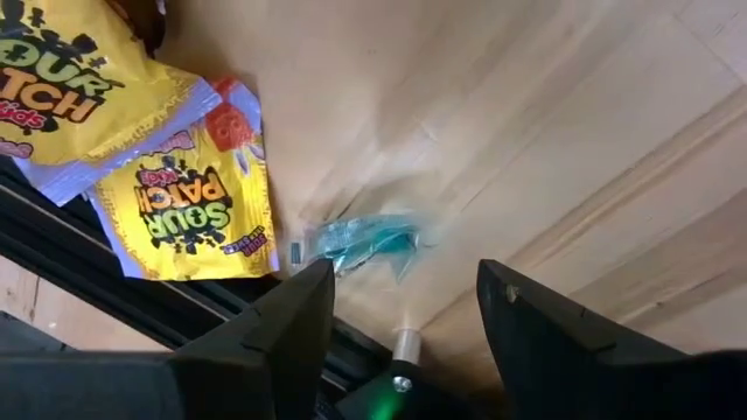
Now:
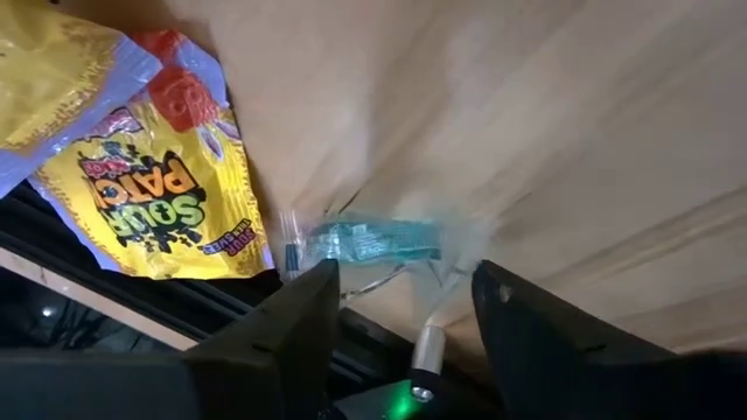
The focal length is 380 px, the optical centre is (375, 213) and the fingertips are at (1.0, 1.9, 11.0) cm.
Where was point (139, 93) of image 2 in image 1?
[198, 121]
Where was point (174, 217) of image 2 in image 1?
[205, 220]
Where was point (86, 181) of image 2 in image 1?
[138, 190]
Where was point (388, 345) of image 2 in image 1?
[370, 351]
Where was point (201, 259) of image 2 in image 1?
[220, 260]
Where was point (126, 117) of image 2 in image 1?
[185, 138]
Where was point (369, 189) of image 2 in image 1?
[359, 200]
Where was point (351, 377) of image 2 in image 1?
[337, 381]
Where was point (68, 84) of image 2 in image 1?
[150, 111]
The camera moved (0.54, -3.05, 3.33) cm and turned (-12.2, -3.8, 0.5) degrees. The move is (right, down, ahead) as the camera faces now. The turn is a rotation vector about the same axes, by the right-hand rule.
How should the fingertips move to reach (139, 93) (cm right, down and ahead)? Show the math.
Same point in image 1: (198, 121)
Lens distortion: small
With the camera's turn undone = (198, 121) rotated by (12.2, 3.8, -0.5) degrees = (214, 35)
Disparity in x = 214 - 139 = 75 px
Pixels from centre = 214 - 375 = -161 px
Depth = (focal length * move right - pixels from centre * move ahead) / disparity = (380 * 0.54 - (-161) * 3.33) / 75 = (205.2 - (-536.13)) / 75 = 741.33 / 75 = 9.9 cm
Right of the camera = (x - centre x) * depth / focal length = (139 - 375) * 9.9 / 380 = -6.1 cm
Down from the camera = (y - centre y) * depth / focal length = (93 - 213) * 9.9 / 380 = -3.1 cm
Offset = (right, down, depth) - fingertips = (-6.1, -3.1, 9.9) - (1.0, 1.9, 11.0) = (-7.1, -5.0, -1.1) cm
Between the fingers? no
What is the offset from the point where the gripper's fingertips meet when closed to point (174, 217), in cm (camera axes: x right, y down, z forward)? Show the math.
Same point in image 1: (205, 220)
Lens distortion: small
With the camera's turn undone = (205, 220) rotated by (12.2, 3.8, -0.5) degrees = (231, 140)
Disparity in y = 140 - 217 = -77 px
Pixels from centre = 140 - 213 = -73 px
Depth = (focal length * move down - pixels from centre * move ahead) / disparity = (380 * (-3.05) - (-73) * 3.33) / (-77) = (-1159 - (-243.09)) / (-77) = -915.91 / (-77) = 11.9 cm
Right of the camera = (x - centre x) * depth / focal length = (174 - 375) * 11.9 / 380 = -6.3 cm
Down from the camera = (y - centre y) * depth / focal length = (217 - 213) * 11.9 / 380 = 0.1 cm
Offset = (right, down, depth) - fingertips = (-6.3, 0.1, 11.9) - (1.0, 1.9, 11.0) = (-7.3, -1.8, 0.9) cm
Between the fingers? no
